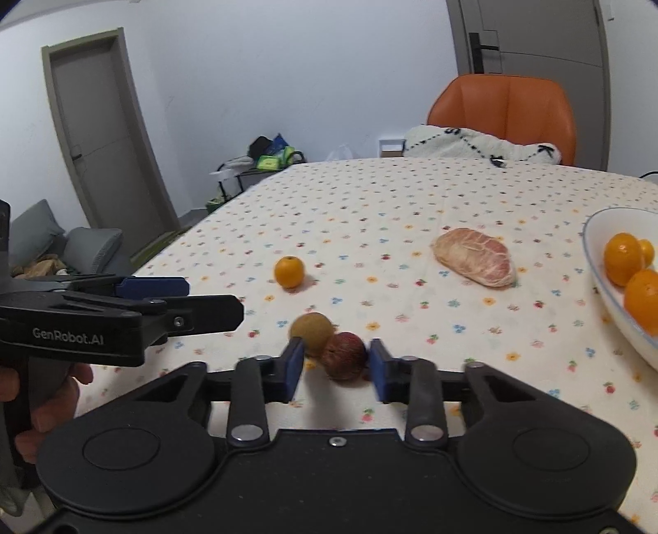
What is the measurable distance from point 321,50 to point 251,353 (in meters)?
1.85

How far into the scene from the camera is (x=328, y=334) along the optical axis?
0.17 m

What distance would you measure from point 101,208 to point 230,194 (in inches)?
44.41

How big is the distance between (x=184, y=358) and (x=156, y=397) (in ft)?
0.46

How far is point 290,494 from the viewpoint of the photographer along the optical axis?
0.134 feet

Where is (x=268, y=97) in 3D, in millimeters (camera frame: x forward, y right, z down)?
(1753, -456, -1144)

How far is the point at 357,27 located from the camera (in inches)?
51.27

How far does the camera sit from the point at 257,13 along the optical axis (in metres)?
1.39

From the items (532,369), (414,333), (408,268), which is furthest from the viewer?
(408,268)

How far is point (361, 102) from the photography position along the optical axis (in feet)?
5.18

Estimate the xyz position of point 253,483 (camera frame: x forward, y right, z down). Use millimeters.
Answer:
(43, -15, 37)

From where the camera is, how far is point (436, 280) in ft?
0.73

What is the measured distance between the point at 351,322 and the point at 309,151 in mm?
1886

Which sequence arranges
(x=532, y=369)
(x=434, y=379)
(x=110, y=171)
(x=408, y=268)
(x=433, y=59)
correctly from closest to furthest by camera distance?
(x=434, y=379)
(x=532, y=369)
(x=408, y=268)
(x=433, y=59)
(x=110, y=171)

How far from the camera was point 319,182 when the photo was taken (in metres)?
0.47

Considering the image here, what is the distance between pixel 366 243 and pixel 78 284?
0.24 meters

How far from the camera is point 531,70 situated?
1081 millimetres

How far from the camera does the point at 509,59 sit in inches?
43.29

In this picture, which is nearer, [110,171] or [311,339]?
[311,339]

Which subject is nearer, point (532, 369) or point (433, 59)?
point (532, 369)

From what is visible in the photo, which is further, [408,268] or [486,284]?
[408,268]

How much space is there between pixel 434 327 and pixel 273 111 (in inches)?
79.27

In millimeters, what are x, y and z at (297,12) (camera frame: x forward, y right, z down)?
(1330, -240, -1547)
